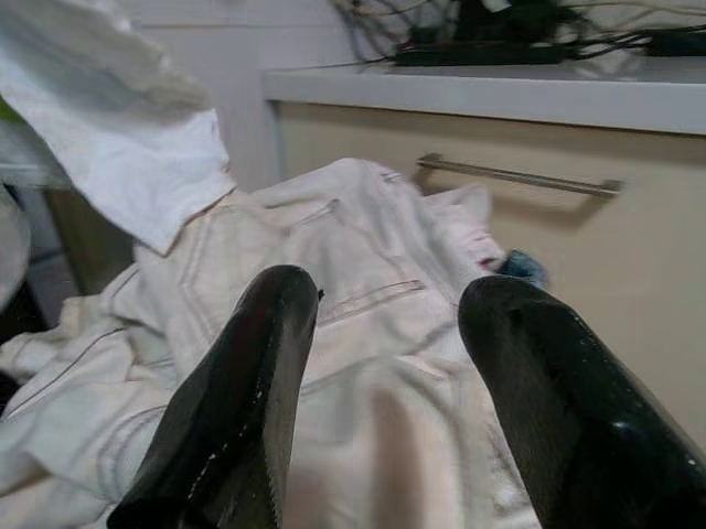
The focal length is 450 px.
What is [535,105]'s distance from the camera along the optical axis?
386 millimetres

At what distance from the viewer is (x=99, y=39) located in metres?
0.266

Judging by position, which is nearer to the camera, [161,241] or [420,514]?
[420,514]

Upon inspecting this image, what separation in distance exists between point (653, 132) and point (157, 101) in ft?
1.248

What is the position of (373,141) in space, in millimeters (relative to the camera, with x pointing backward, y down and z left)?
(-522, -137, -27)

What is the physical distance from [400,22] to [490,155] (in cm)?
40.4

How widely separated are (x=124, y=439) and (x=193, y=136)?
0.243 m

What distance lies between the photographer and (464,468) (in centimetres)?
16.9

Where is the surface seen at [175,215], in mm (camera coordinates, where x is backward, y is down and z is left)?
(-318, -31, 124)

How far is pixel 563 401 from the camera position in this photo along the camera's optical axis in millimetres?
62

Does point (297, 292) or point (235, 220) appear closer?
point (297, 292)

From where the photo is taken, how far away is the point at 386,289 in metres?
0.253

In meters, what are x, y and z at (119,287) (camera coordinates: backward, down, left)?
(-0.294, 0.019, 0.152)

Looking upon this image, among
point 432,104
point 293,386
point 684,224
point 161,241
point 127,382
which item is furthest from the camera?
point 432,104

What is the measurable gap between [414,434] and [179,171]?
0.263 metres

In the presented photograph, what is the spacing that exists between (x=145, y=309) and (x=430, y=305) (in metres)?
0.182

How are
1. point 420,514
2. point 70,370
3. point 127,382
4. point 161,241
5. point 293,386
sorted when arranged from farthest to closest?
point 161,241
point 70,370
point 127,382
point 420,514
point 293,386

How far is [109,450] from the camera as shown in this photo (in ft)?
0.571

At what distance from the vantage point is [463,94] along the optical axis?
42.1 centimetres

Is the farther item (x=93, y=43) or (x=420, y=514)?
(x=93, y=43)

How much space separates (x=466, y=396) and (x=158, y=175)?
263 mm

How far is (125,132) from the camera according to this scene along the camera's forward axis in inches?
12.59

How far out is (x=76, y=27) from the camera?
257 mm
